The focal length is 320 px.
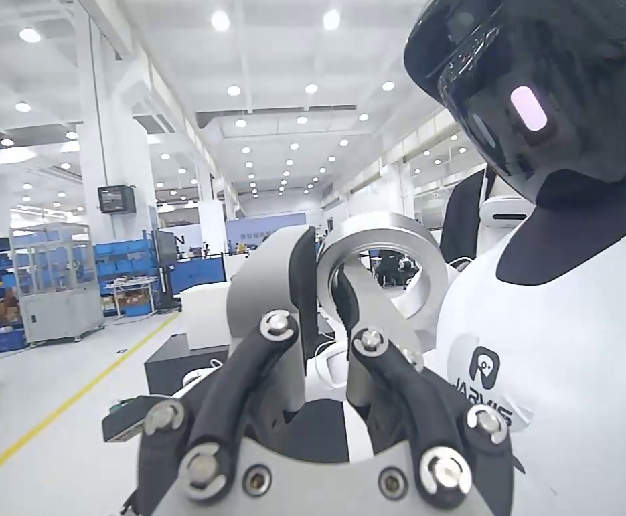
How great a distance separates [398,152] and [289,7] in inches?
172.03

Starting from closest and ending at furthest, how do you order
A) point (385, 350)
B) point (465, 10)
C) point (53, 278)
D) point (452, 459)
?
point (452, 459)
point (385, 350)
point (465, 10)
point (53, 278)

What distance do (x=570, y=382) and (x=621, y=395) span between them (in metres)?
0.03

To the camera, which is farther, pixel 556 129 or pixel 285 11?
pixel 285 11

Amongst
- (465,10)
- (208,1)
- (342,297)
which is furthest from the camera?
(208,1)

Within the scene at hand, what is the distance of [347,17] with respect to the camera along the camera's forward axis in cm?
509.6

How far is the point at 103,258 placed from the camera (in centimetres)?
583.6

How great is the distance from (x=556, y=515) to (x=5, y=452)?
11.373ft

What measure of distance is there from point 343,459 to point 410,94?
25.196 feet

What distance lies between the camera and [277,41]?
5523 millimetres

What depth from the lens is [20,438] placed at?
2442mm

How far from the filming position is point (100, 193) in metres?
5.72

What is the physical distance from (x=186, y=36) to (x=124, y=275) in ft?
14.48

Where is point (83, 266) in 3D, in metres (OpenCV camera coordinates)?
(-3.975, 0.150, 5.534)

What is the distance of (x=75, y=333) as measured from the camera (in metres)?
5.26

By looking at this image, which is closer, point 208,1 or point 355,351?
point 355,351

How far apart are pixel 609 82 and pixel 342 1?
600.1cm

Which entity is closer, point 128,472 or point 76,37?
point 128,472

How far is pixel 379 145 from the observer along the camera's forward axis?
8428mm

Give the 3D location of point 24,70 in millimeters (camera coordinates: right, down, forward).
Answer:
(-5015, -3249, 5314)

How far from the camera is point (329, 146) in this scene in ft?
27.26

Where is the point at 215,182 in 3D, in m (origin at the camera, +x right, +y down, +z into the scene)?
(-2.427, -1.881, 8.018)

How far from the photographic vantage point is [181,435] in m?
0.07
